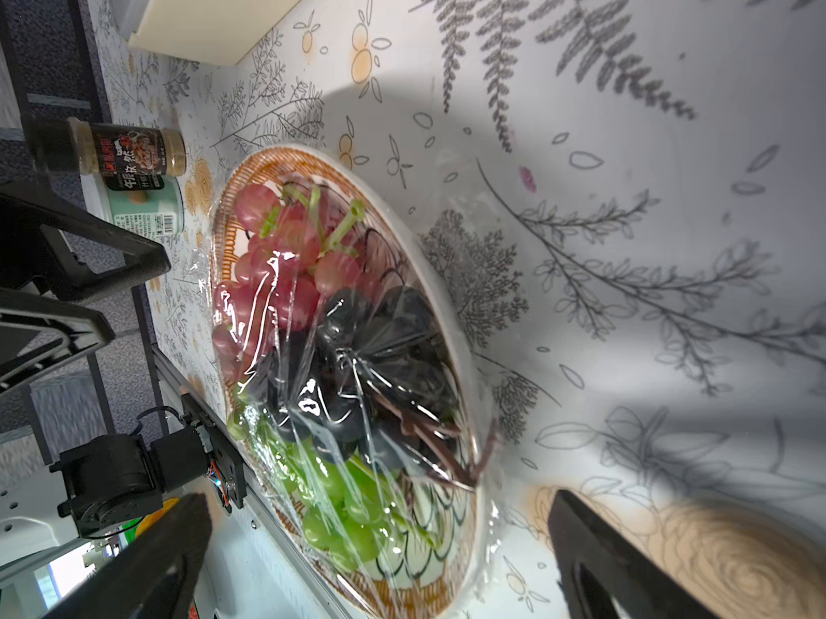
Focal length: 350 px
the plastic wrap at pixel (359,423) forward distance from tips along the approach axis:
2.8 centimeters
